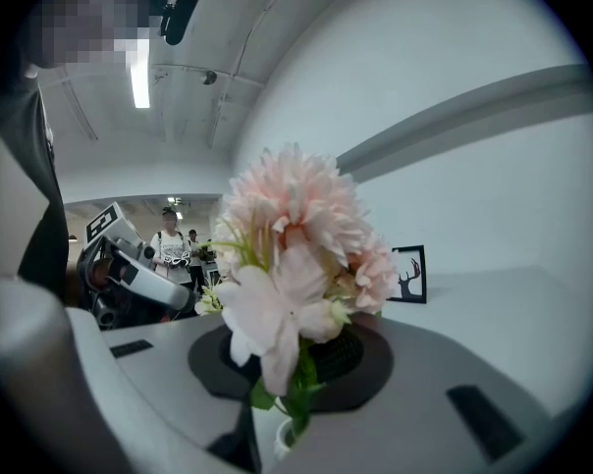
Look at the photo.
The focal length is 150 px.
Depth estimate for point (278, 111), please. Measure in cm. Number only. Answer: 121.7
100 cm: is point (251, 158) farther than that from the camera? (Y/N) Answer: Y
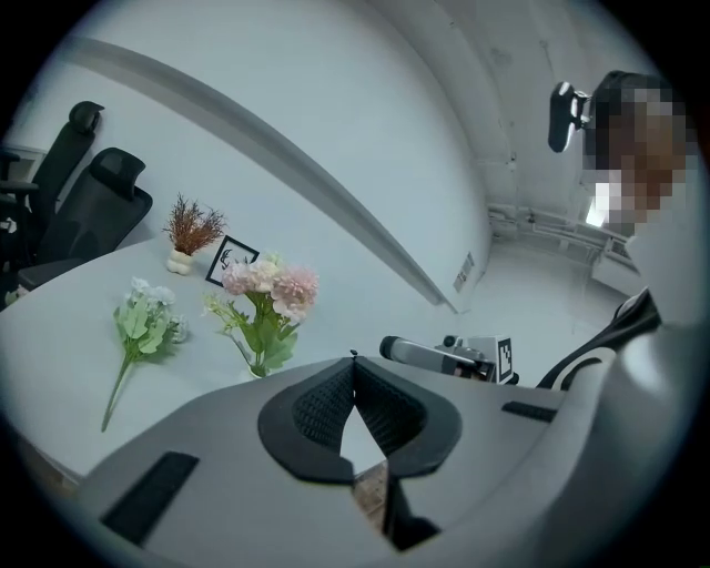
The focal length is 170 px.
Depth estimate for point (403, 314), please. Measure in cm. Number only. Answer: 184.9
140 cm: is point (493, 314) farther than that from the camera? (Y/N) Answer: Y
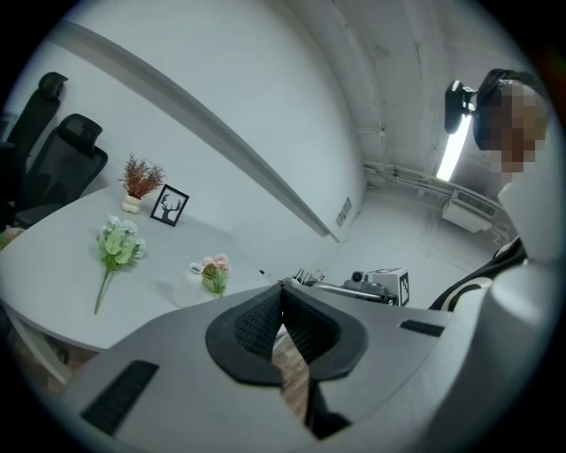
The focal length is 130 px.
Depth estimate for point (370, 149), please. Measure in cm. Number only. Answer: 193.3
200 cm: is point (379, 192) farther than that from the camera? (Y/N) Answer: Y
